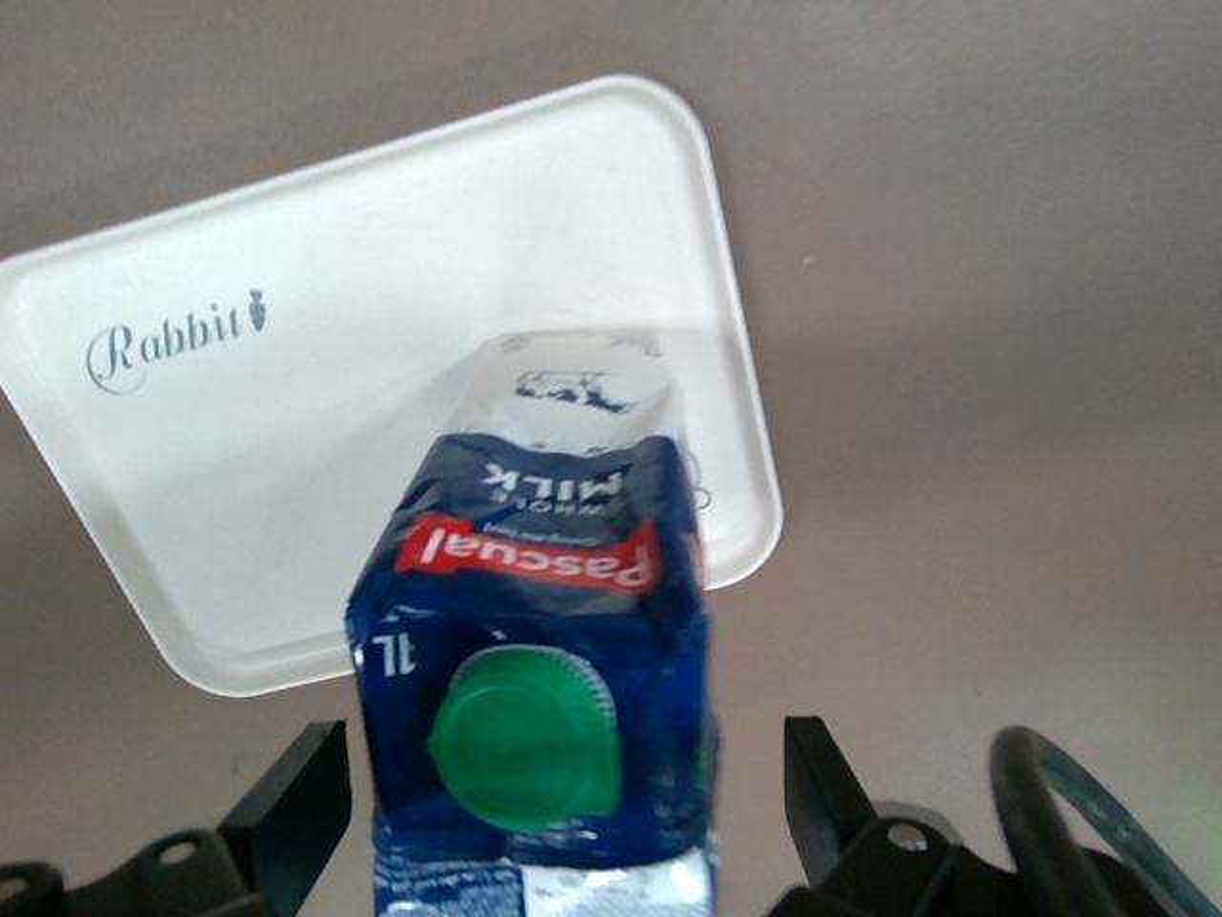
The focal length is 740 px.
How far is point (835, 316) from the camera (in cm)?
31.2
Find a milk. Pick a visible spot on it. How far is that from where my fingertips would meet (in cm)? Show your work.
Where the fingertips would meet: pixel (567, 730), depth ≈ 16.4 cm
Milk: pixel (535, 612), depth ≈ 13.9 cm
Ahead = object depth - fingertip depth = 13.9 - 16.4 = -2.5 cm
Right of the fingertips ≈ -0.4 cm
Down from the fingertips ≈ -3.1 cm
Total distance = sqrt(ahead^2 + right^2 + down^2) = sqrt((-2.5)^2 + (-0.4)^2 + (-3.1)^2) = 4.0 cm
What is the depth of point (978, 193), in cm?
29.4
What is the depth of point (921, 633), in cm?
36.9
